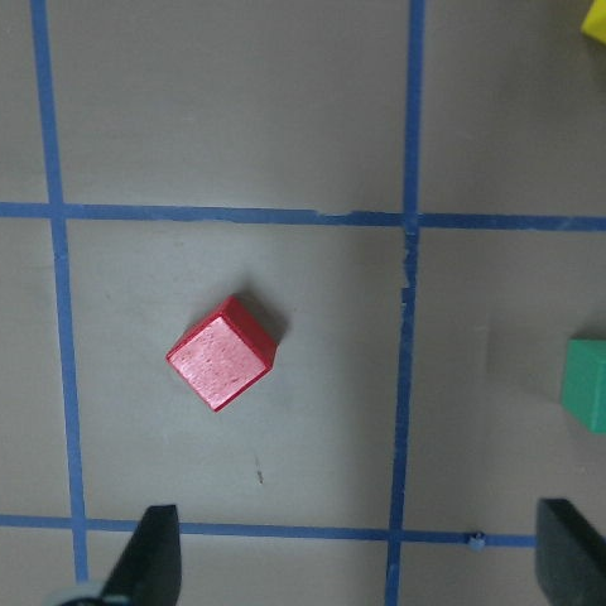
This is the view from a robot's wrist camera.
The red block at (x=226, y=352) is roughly 6.3 cm across.
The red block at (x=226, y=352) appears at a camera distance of 36.5 cm.
